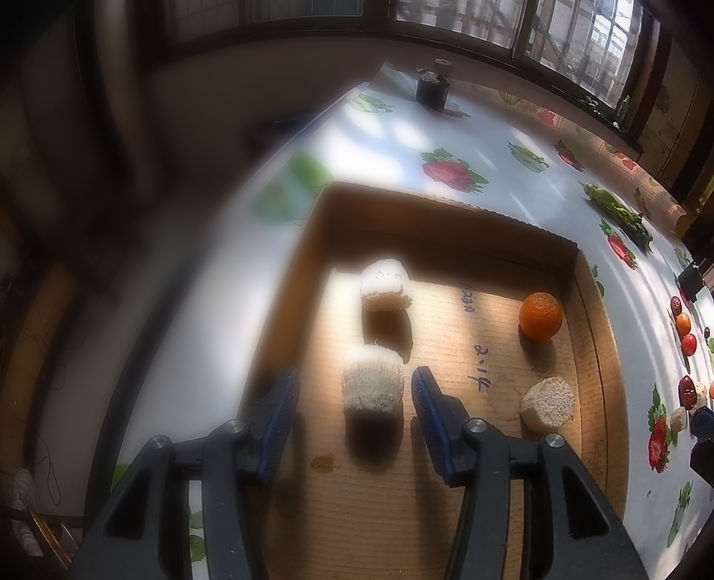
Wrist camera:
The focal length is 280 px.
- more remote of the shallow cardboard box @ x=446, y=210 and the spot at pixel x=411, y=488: the shallow cardboard box @ x=446, y=210
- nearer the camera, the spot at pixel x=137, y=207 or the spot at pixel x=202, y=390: the spot at pixel x=202, y=390
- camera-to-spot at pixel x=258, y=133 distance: 829 mm
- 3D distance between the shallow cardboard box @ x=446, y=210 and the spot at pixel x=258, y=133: 963 mm
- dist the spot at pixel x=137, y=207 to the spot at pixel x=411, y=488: 1851 mm
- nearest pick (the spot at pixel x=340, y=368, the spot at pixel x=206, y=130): the spot at pixel x=340, y=368
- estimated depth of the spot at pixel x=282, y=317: 125 mm
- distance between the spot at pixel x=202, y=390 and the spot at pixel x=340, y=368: 73 mm
